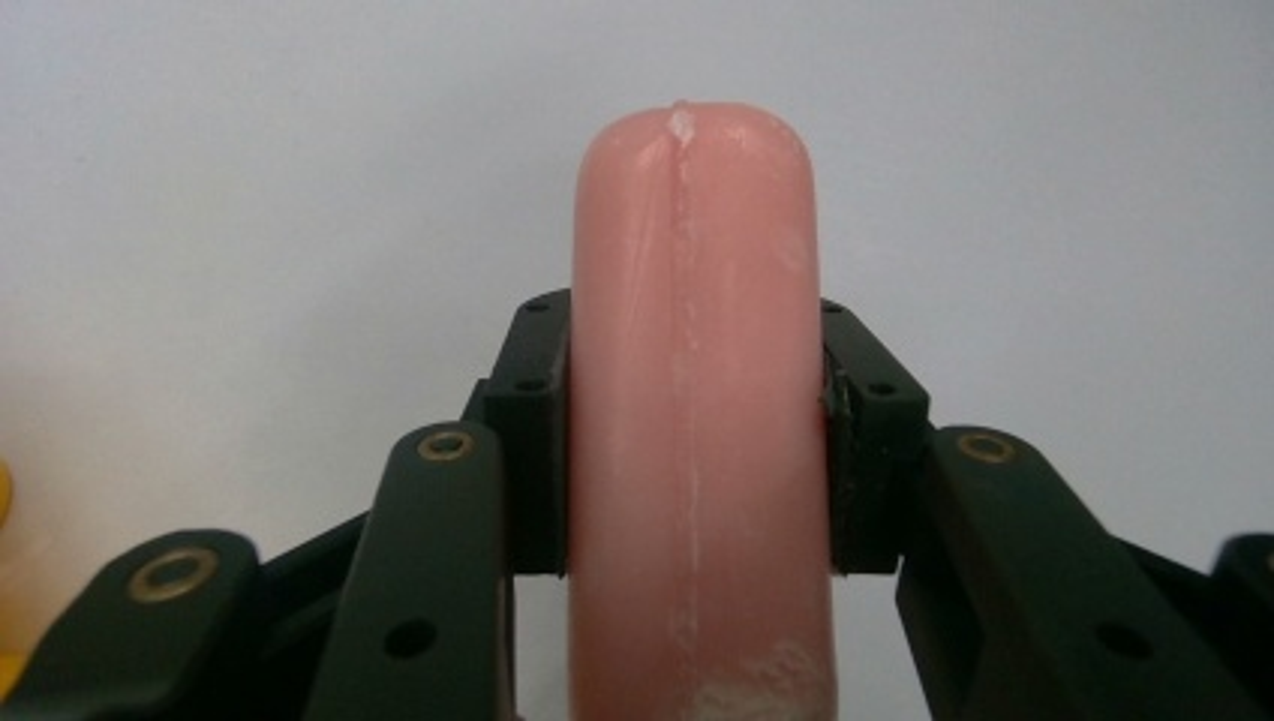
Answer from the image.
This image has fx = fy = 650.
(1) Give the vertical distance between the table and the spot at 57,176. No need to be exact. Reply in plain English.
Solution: Measured up from the table, the spot at 57,176 is at 0 cm.
